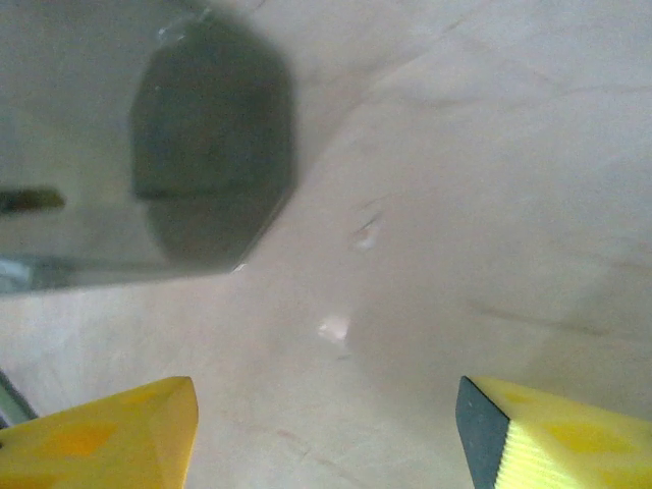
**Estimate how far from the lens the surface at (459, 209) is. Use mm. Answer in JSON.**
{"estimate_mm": 94}

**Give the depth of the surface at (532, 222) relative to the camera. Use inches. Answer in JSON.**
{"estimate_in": 3}

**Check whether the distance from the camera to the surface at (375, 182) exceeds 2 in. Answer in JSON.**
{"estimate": true}

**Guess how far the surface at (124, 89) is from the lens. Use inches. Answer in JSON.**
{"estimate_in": 6}

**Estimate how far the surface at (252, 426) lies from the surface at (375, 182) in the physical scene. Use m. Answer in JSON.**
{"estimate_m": 0.09}

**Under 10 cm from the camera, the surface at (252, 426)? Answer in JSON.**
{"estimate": false}

